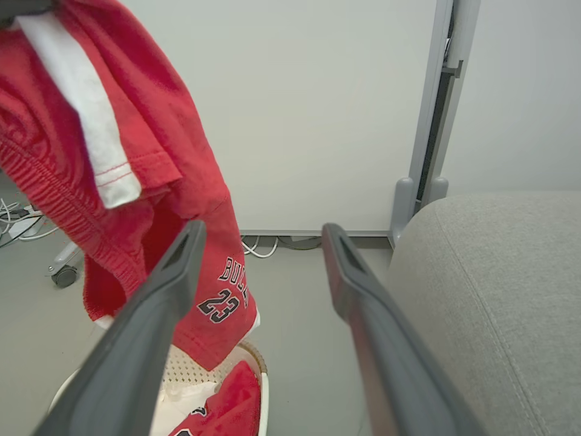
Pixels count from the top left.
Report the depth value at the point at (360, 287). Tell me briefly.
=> Relative to the camera, the point at (360, 287) sits at a depth of 7.8 cm.
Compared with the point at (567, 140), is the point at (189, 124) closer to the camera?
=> yes
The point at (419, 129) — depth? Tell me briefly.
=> Along the camera's viewing axis, the point at (419, 129) is 68.2 cm out.
